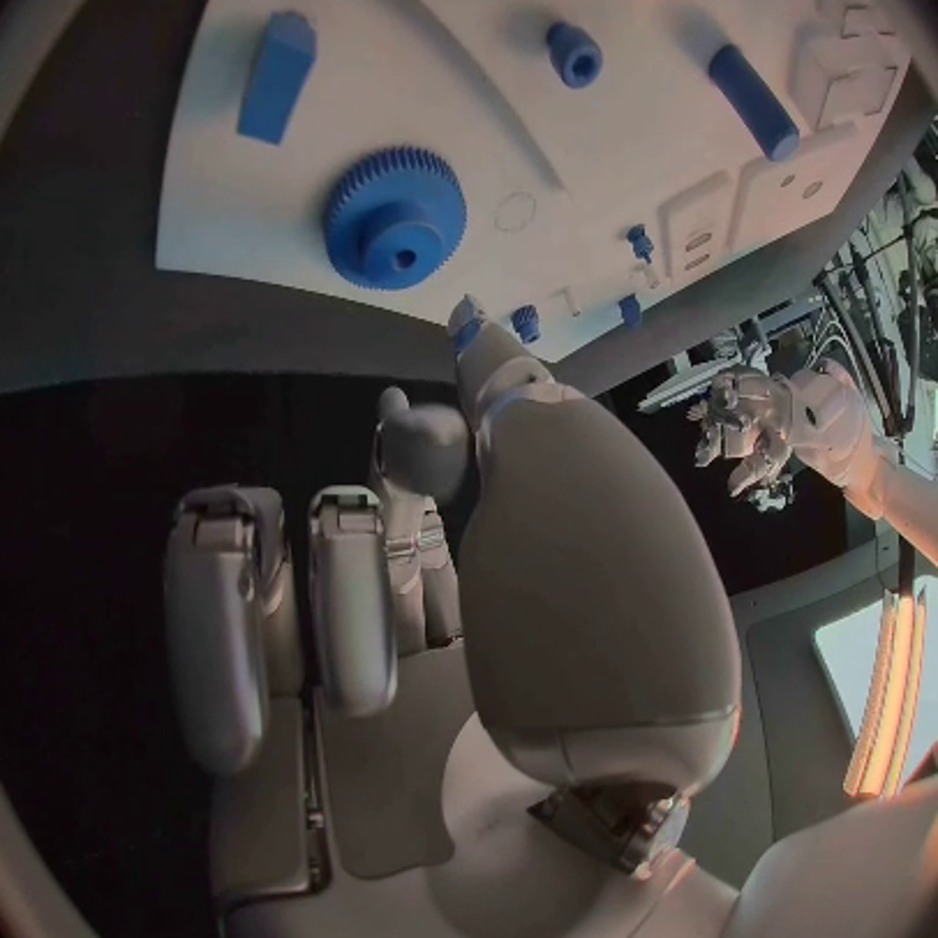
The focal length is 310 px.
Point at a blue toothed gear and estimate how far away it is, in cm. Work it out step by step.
Location: (393, 220)
Edges: (395, 149), (395, 289)
Size in pixels = 289 − 149 = 140 px
Real size ≈ 4.7 cm
Distance from the camera = focal length × real size ÷ size in pixels = 310 × 4.7 ÷ 140 = 10.4 cm
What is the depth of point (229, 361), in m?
0.152
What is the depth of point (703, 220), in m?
0.157
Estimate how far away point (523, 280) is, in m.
0.198
